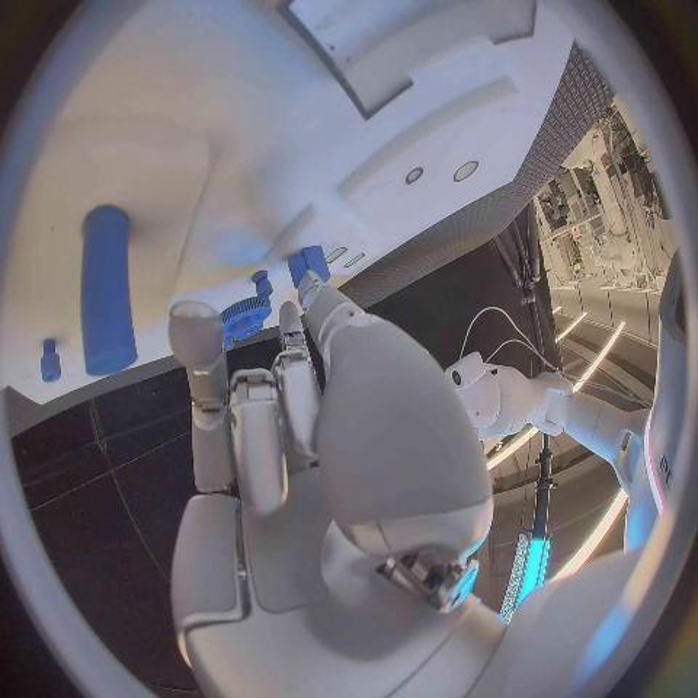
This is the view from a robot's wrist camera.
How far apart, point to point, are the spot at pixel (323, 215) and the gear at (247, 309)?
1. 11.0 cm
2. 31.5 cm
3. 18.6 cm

1

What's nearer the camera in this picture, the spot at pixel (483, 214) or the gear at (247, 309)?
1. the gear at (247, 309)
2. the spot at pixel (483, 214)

1

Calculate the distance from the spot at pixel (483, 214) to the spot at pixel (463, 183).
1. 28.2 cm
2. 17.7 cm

2

